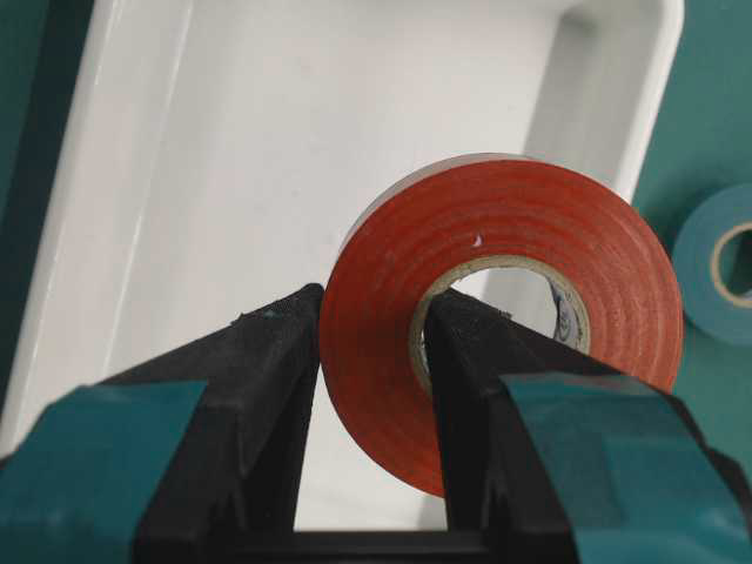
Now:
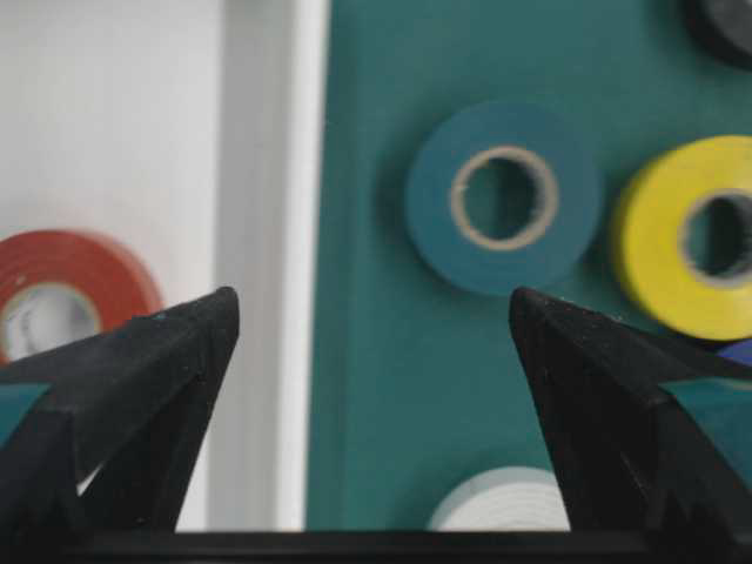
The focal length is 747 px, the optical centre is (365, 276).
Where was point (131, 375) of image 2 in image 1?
on the gripper
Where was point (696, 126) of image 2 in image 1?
out of view
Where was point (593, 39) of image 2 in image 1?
out of view
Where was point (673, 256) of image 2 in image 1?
out of view
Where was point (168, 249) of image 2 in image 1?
hidden
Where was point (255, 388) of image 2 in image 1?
hidden
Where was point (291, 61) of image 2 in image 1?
[630, 121]
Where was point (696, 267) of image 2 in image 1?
out of view
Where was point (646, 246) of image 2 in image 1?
out of view
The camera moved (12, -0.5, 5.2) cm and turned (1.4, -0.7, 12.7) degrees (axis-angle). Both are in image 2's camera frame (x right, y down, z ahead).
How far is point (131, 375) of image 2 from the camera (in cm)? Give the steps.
Same point in image 1: it moves with the camera, so can't triangulate
Estimated depth ≈ 10.6 cm
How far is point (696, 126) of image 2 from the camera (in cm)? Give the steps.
Same point in image 1: out of view, so can't triangulate
Estimated depth ≈ 29.0 cm
